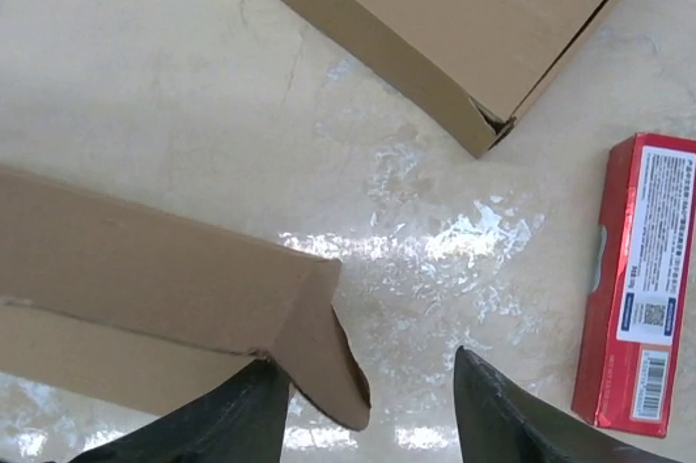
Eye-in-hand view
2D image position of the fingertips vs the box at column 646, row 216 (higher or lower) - Lower
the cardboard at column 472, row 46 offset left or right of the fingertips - Right by 5.6 centimeters
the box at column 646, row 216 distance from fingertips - 24.5 centimeters
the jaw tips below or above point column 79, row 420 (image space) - Above
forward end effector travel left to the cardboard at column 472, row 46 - 21.0 centimeters
